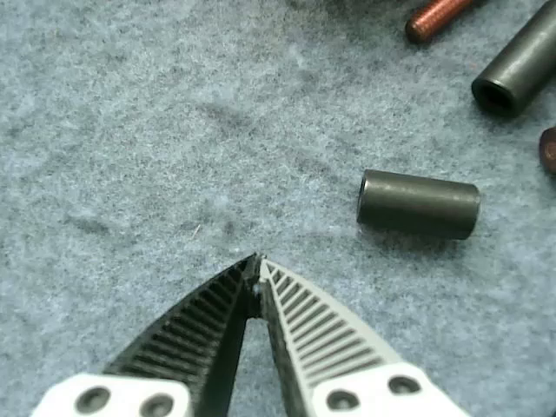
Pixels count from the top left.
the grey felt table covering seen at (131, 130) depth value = 15.1 centimeters
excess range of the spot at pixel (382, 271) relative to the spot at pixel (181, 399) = 6.2 centimeters
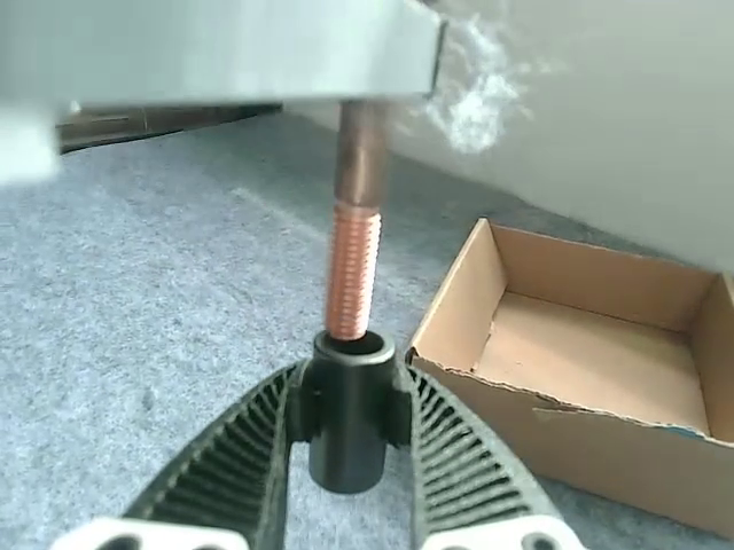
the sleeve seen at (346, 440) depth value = 11.1 centimeters
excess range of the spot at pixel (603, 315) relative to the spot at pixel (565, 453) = 13.2 centimeters
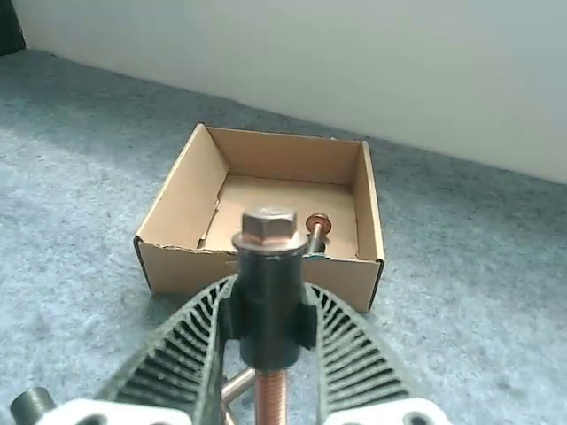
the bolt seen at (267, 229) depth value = 10.2 centimeters
